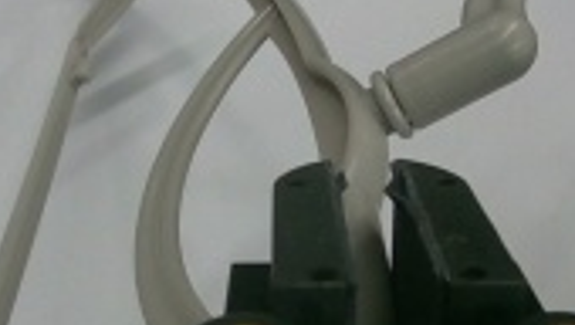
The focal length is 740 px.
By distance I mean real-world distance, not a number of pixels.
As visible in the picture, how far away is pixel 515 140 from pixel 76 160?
229mm

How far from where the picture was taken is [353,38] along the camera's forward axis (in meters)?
0.379

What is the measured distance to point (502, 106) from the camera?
399 mm

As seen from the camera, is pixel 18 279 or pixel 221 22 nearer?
pixel 18 279

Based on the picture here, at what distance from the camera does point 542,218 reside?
14.54 inches

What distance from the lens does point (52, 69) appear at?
29.9 centimetres

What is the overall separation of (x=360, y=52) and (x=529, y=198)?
0.375 feet

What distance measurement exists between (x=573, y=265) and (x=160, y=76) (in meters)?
0.220

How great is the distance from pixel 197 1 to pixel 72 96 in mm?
87

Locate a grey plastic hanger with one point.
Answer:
[309, 62]

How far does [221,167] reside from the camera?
0.308 meters

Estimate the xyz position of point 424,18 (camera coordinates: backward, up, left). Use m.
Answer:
(-0.410, 0.080, -0.077)

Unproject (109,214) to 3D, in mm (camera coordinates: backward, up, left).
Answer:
(-278, -20, 67)

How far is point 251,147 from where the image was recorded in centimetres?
32.0

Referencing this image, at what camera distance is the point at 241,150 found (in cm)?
31.6

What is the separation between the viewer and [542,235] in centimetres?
36.4
